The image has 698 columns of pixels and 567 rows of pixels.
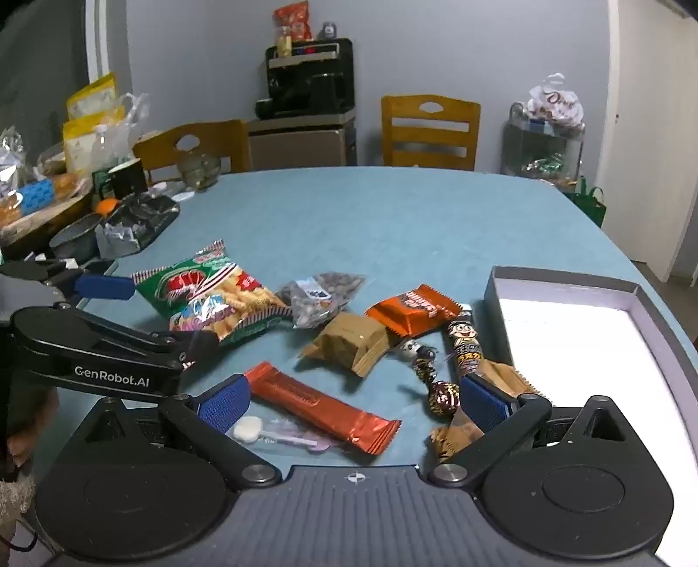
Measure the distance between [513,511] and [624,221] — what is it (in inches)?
86.05

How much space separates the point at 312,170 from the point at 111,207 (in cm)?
43.0

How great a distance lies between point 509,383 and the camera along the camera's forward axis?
159mm

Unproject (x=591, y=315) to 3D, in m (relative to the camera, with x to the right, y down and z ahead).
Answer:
(0.238, 0.014, 0.270)

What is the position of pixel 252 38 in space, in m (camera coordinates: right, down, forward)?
(-0.490, -1.216, 1.073)

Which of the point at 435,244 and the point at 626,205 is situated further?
the point at 626,205

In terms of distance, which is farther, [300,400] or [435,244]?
[435,244]

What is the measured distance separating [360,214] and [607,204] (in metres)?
1.75

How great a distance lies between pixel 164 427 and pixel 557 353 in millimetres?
277

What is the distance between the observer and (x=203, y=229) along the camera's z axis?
479 millimetres

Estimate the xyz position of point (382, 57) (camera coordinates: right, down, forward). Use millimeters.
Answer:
(103, -1058, 1114)

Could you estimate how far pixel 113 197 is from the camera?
0.51 meters

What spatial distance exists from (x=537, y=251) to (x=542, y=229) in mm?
76

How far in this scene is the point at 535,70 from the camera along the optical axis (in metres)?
1.01

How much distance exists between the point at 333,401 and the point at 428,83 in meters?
1.44

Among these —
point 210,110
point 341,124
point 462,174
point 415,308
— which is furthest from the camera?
point 210,110

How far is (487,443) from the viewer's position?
6.5 cm

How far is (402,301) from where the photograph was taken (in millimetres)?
275

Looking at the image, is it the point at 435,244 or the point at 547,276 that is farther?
the point at 435,244

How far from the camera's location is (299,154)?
1.12 metres

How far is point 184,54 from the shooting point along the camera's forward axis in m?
1.06

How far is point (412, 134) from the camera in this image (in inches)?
47.46

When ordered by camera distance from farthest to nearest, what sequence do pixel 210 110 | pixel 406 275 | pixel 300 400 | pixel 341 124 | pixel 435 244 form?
pixel 210 110, pixel 341 124, pixel 435 244, pixel 406 275, pixel 300 400
